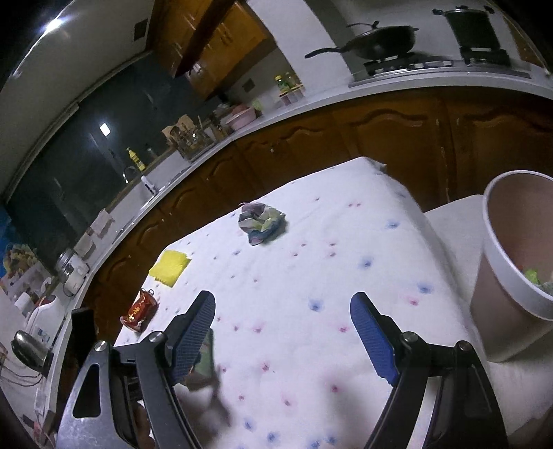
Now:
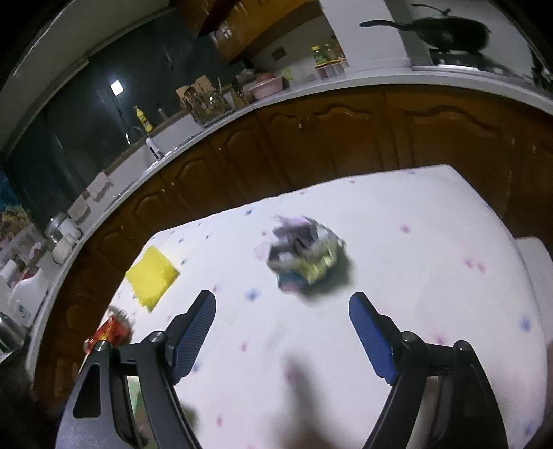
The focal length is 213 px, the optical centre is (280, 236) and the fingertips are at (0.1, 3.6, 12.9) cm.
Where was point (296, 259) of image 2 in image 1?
[254, 221]
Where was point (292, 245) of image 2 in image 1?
[251, 215]
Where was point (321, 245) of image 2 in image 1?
[266, 213]
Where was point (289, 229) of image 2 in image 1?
[248, 206]
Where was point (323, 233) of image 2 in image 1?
[268, 208]
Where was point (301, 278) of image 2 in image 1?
[259, 232]
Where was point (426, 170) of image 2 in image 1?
[348, 163]
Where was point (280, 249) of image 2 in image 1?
[244, 216]
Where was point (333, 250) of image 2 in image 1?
[274, 216]
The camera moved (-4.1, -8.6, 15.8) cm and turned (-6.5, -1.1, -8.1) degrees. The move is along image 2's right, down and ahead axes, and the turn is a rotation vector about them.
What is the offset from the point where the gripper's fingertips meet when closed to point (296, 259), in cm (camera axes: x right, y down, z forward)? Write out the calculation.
Match in image 1: (254, 221)
Lens distortion: small
With the camera's turn undone = (254, 221) rotated by (6.5, 1.1, 8.1) degrees = (262, 193)
Shift in y = 193 - 259 = -66 px
Pixels from centre = 193 - 236 = -43 px
Depth = (focal length · move down - pixels from centre · move ahead) / shift = (213 · (-8.6) - (-43) · 15.8) / (-66) = (-1831.8 - (-679.4)) / (-66) = -1152.4 / (-66) = 17.5 cm
Right of the camera = (x - centre x) · depth / focal length = (296 - 280) · 17.5 / 213 = 1.3 cm
Down from the camera = (y - centre y) · depth / focal length = (259 - 236) · 17.5 / 213 = 1.9 cm
From the fingertips = (right, down, depth) - fingertips = (1.3, 1.9, 17.5) - (0.1, 3.6, 12.9) = (1.2, -1.7, 4.6) cm
Would closing now pinch that exact spot? no
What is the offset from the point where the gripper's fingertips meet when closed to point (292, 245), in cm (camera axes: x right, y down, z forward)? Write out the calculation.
Match in image 1: (251, 215)
Lens distortion: small
With the camera's turn undone = (251, 215) rotated by (6.5, 1.1, 8.1) degrees = (260, 187)
Shift in y = 187 - 245 = -58 px
Pixels from centre = 187 - 236 = -49 px
Depth = (focal length · move down - pixels from centre · move ahead) / shift = (213 · (-8.6) - (-49) · 15.8) / (-58) = (-1831.8 - (-774.2)) / (-58) = -1057.6 / (-58) = 18.2 cm
Right of the camera = (x - centre x) · depth / focal length = (292 - 280) · 18.2 / 213 = 1.0 cm
Down from the camera = (y - centre y) · depth / focal length = (245 - 236) · 18.2 / 213 = 0.8 cm
From the fingertips = (right, down, depth) - fingertips = (1.0, 0.8, 18.2) - (0.1, 3.6, 12.9) = (0.9, -2.8, 5.3) cm
Would closing now pinch that exact spot? no
